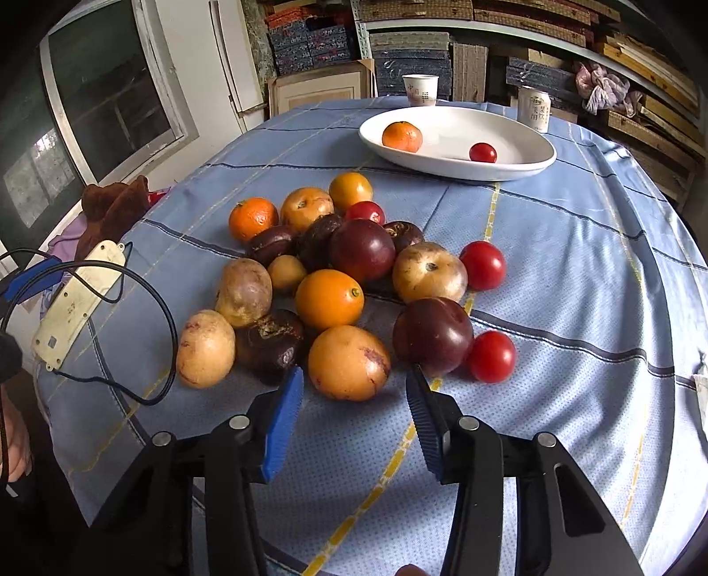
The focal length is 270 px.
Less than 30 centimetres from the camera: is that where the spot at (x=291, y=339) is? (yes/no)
Yes
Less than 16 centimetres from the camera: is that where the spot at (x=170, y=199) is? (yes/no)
No
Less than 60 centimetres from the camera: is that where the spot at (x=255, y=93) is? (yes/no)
No
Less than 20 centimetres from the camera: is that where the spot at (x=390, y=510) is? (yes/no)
Yes
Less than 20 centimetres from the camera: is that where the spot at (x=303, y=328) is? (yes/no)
Yes
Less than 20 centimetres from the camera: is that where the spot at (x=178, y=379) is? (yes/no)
Yes
